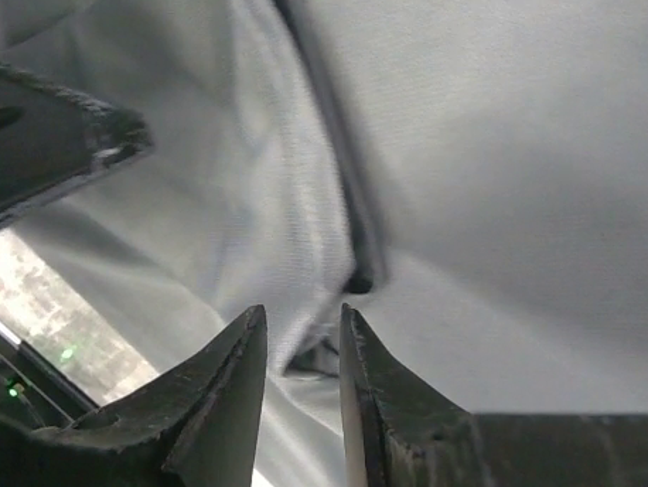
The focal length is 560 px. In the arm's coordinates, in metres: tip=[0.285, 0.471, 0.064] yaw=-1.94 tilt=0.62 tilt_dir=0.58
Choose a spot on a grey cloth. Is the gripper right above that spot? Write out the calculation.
Grey cloth: at (544, 75)
Where the gripper would land: (371, 251)
Gap right in the picture ~ 0.042 m
Gap up in the picture ~ 0.061 m
Picture right, in the arm's axes = (cos(yaw), sin(yaw)) = (cos(-1.94), sin(-1.94)) = (-0.361, -0.933)
Picture up, in the arm's axes = (-sin(yaw), cos(yaw)) = (0.933, -0.361)
Move = gap right * picture right + gap up * picture up = 0.042 * (-0.361, -0.933) + 0.061 * (0.933, -0.361) = (0.042, -0.061) m
Goal = tip + move = (0.285, 0.471) + (0.042, -0.061) = (0.327, 0.410) m
Distance to move = sqrt(0.042**2 + (-0.061)**2) = 0.074 m
Lined up (within 0.02 m)? 0.074 >= 0.02, so no
